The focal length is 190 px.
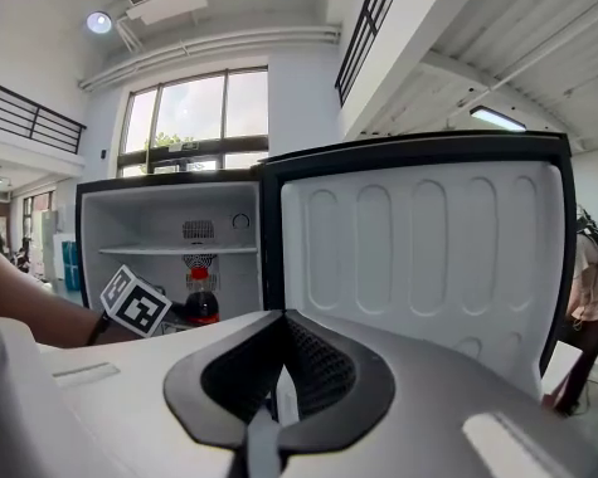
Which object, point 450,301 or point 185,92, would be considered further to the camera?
point 185,92

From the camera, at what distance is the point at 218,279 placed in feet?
1.619

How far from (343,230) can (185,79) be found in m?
4.918

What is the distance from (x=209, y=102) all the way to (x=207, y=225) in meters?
3.933

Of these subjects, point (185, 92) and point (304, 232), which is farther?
point (185, 92)

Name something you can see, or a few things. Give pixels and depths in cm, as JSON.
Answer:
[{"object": "bottle", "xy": [199, 298], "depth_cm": 30.4}]

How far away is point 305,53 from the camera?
8.791 feet

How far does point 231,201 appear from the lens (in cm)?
45.2

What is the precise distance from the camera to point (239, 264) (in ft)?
1.628

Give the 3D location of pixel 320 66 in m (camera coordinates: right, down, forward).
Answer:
(0.460, -3.204, 2.727)

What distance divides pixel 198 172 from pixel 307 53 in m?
4.206

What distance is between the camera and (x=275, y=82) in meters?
2.770

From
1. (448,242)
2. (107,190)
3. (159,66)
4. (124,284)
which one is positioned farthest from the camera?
(159,66)

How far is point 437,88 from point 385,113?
79.0cm

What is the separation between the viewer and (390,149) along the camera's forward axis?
181mm

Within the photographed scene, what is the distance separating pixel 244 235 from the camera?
49.5 cm

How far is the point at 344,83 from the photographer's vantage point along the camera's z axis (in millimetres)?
2507

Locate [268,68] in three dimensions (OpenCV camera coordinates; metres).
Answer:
(-0.521, -3.176, 2.720)
